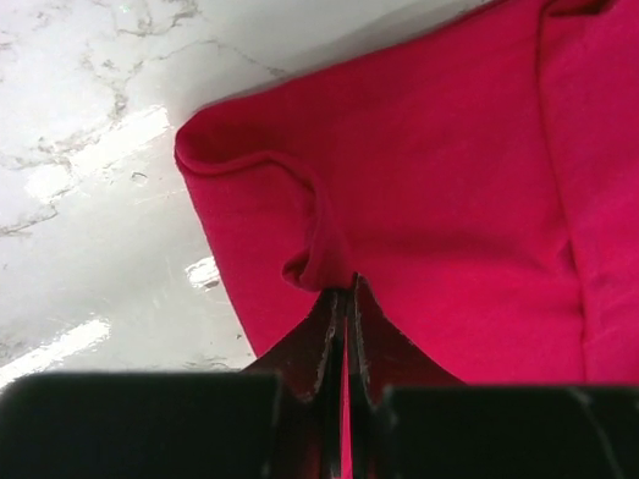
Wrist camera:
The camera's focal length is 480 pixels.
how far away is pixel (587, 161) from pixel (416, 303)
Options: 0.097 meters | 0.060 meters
0.097 meters
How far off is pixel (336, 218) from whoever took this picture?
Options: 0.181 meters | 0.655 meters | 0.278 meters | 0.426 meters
0.181 meters
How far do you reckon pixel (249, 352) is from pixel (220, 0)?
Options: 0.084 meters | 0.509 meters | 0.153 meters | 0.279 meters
0.153 meters
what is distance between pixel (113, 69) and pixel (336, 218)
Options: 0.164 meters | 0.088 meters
0.088 meters
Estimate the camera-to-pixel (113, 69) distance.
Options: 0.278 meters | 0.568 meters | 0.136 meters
0.136 meters
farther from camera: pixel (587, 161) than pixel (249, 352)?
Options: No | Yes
No
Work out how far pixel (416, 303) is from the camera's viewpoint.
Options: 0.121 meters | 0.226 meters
0.226 meters
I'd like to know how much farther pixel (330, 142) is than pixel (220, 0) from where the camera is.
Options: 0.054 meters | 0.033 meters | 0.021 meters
0.033 meters
